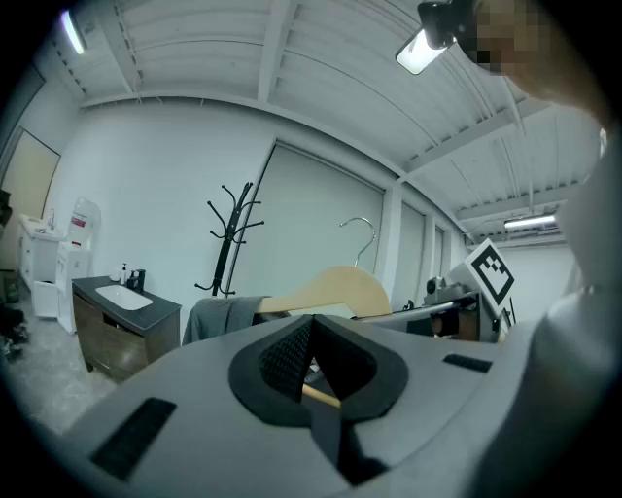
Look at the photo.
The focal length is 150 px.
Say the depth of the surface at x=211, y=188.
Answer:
3.5 ft
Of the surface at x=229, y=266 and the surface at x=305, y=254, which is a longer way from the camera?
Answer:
The surface at x=305, y=254
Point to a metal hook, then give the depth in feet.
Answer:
x=362, y=250, 5.5 ft
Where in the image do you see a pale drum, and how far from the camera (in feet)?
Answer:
Not found
